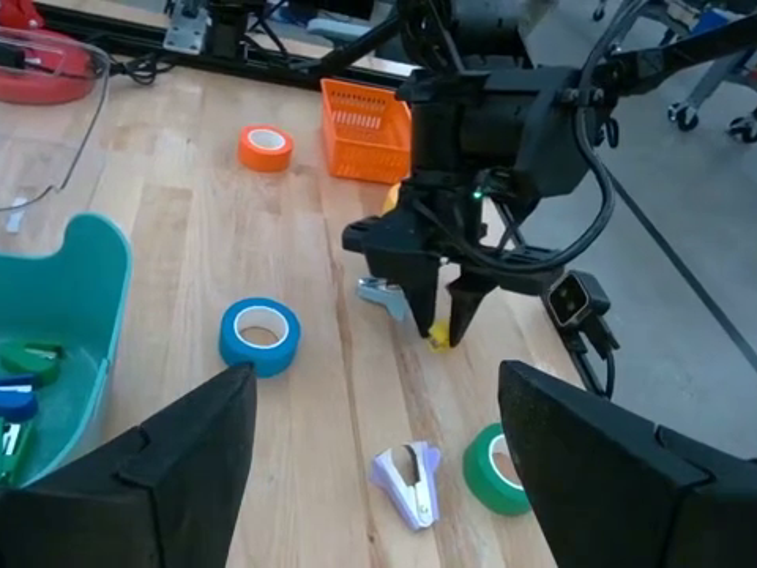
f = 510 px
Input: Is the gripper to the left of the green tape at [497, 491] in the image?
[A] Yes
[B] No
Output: [A] Yes
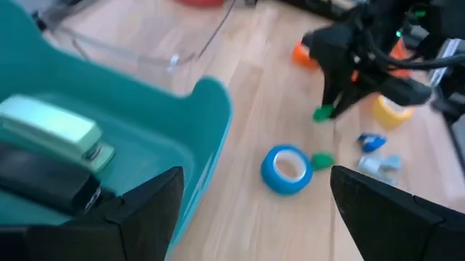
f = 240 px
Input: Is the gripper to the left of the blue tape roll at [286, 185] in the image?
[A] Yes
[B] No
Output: [A] Yes
